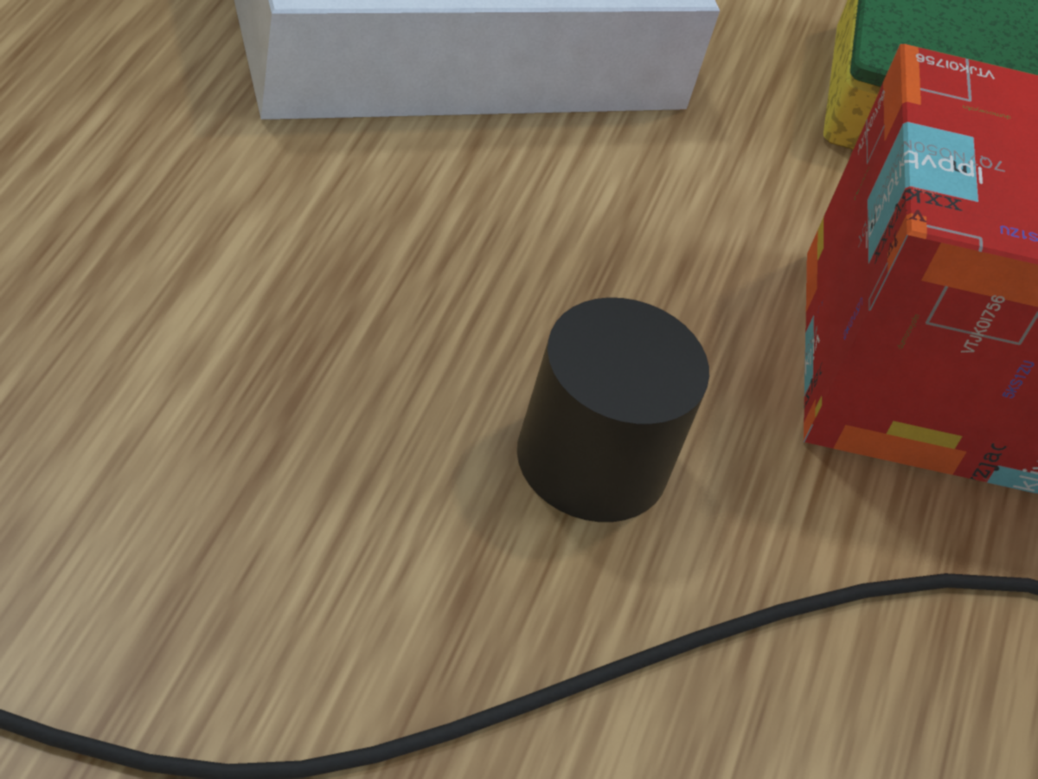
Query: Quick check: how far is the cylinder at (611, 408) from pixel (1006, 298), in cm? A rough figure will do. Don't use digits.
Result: Nine centimetres
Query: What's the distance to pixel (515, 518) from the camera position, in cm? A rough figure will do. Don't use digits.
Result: Forty centimetres
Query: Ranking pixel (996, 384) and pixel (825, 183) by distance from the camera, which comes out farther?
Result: Pixel (825, 183)
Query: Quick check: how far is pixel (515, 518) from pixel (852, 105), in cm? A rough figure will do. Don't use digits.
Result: Seventeen centimetres
